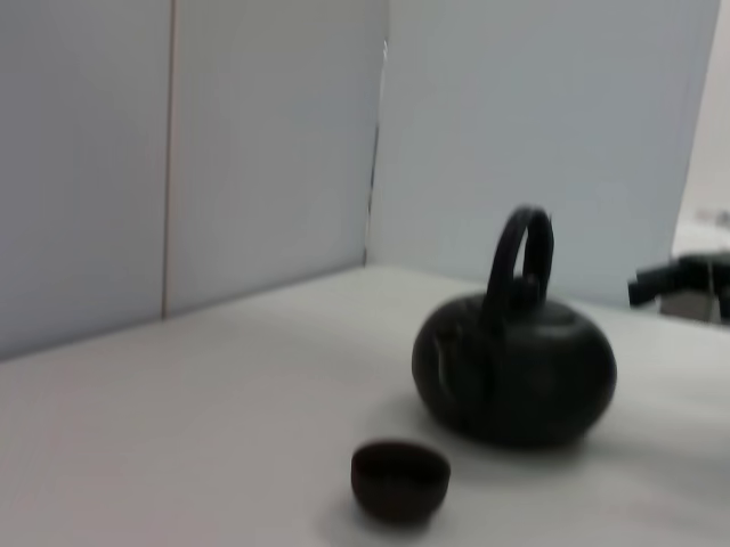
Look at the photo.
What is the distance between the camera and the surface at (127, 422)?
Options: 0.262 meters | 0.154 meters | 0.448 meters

0.448 meters

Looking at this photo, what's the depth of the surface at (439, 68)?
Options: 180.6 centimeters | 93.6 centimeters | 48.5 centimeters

93.6 centimeters

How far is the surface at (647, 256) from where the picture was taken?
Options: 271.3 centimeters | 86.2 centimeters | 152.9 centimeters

86.2 centimeters

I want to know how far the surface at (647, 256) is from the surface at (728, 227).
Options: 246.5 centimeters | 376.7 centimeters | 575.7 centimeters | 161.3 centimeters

161.3 centimeters

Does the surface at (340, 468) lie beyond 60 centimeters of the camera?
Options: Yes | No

No

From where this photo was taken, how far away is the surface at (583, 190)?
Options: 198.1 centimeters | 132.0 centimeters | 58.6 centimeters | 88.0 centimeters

88.0 centimeters

